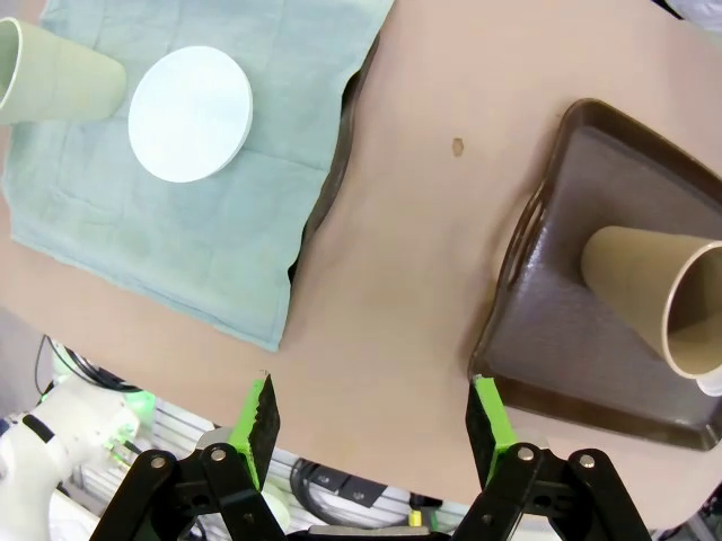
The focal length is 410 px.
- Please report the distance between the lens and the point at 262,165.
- about 0.323 meters
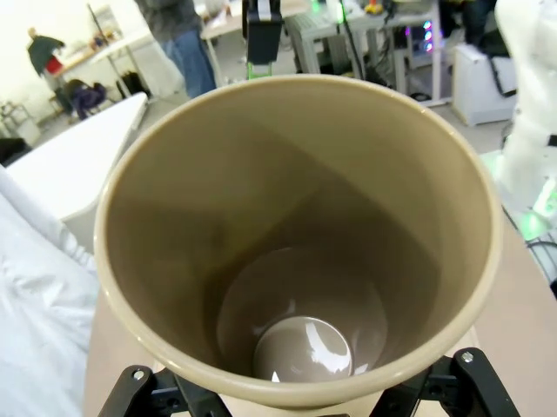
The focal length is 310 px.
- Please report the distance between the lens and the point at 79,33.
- about 2.942 meters
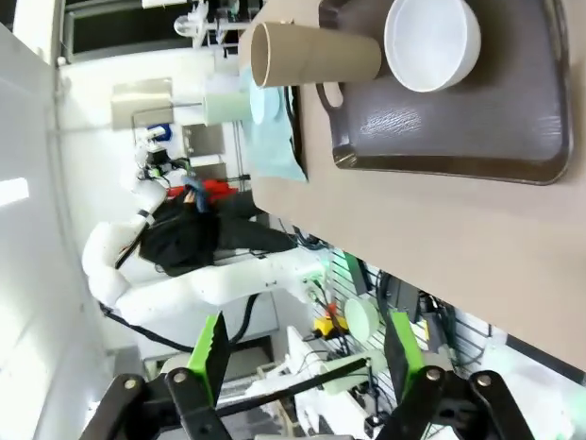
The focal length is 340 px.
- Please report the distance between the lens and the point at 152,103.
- about 3.838 meters
